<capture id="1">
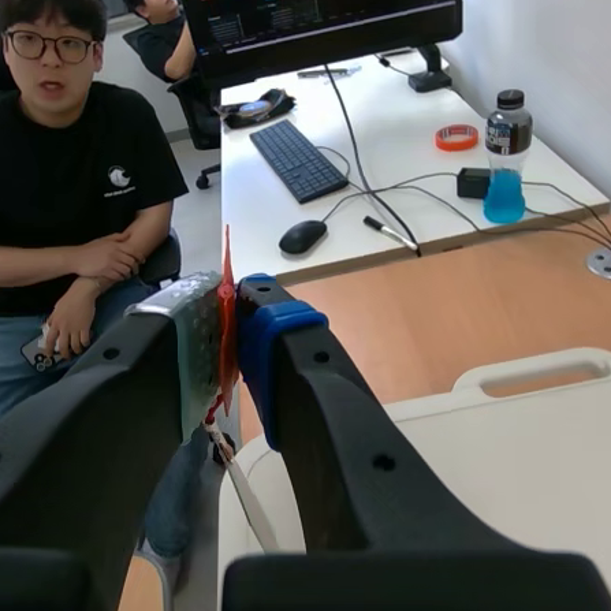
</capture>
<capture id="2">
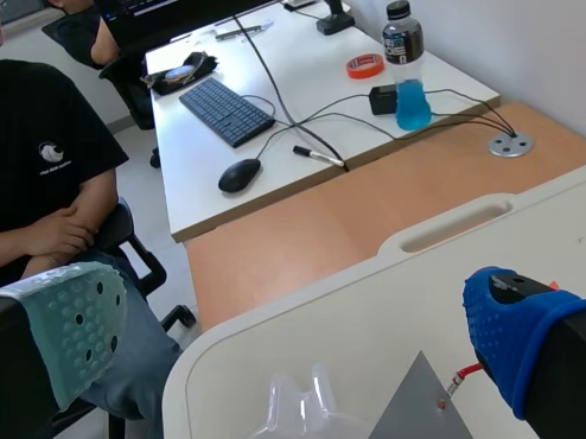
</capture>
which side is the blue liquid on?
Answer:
right
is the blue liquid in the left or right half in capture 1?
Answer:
right
